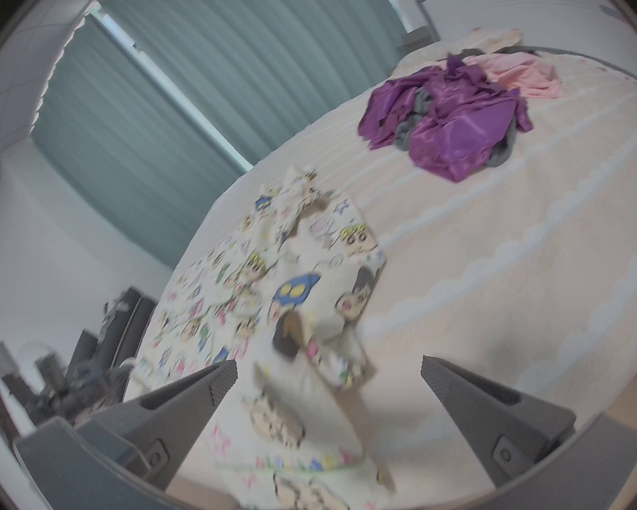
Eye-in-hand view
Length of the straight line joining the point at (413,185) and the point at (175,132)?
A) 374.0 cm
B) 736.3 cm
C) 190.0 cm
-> C) 190.0 cm
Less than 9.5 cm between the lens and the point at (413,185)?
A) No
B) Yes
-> A) No
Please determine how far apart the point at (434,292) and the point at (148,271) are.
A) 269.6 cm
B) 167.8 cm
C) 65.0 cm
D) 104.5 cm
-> A) 269.6 cm
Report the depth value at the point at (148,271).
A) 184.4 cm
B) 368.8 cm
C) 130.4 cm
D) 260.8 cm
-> A) 184.4 cm
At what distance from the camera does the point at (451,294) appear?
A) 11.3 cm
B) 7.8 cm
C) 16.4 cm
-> A) 11.3 cm
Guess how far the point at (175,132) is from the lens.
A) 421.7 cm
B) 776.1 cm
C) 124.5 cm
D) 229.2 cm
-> C) 124.5 cm
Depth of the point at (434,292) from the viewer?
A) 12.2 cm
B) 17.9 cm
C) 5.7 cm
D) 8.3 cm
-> A) 12.2 cm
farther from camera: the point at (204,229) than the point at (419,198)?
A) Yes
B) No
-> A) Yes
